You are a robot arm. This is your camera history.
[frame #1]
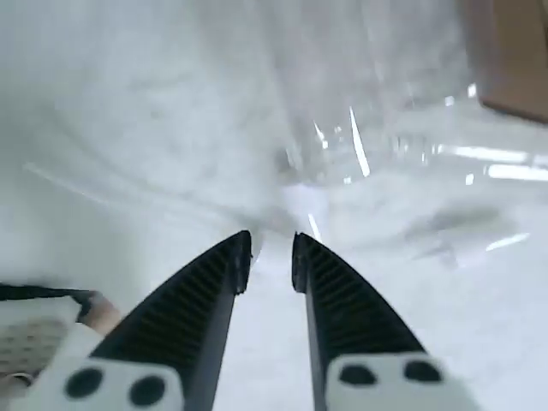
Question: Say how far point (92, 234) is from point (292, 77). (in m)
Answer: 0.132

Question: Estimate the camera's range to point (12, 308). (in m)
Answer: 0.200

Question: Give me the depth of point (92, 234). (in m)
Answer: 0.207

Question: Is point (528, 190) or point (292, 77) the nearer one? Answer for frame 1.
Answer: point (292, 77)

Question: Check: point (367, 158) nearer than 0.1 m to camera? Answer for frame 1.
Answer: No

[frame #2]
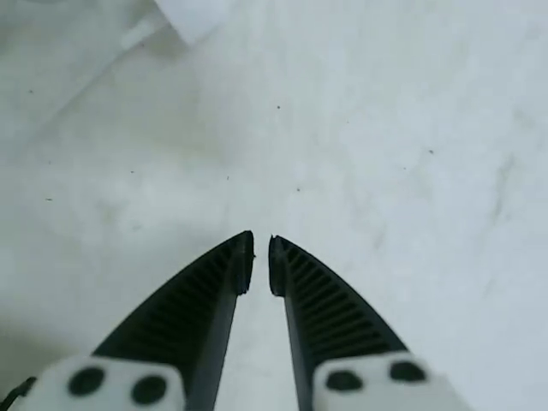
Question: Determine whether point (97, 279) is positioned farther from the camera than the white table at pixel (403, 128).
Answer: Yes

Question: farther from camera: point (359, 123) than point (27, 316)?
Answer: No

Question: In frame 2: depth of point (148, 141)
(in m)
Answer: 0.164

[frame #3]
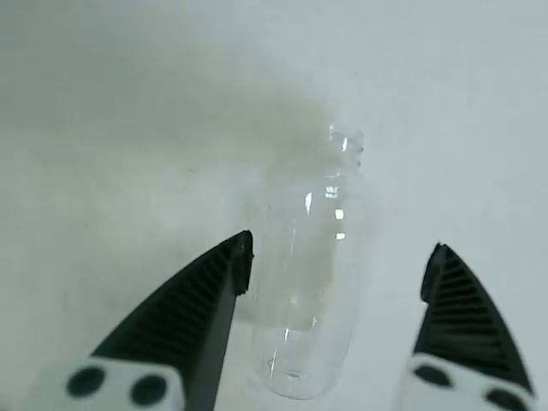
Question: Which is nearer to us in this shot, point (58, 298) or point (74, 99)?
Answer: point (74, 99)

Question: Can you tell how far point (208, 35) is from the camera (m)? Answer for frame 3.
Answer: 0.153

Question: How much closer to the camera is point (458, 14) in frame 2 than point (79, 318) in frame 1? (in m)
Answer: 0.069

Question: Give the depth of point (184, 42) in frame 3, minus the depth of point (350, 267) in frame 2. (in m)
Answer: -0.028

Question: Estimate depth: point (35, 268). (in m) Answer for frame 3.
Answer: 0.179

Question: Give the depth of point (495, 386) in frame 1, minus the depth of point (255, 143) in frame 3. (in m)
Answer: 0.097

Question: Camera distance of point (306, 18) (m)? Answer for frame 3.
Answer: 0.150

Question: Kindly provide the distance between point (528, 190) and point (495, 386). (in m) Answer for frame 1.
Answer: 0.139

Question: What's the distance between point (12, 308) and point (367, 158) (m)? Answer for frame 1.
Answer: 0.200

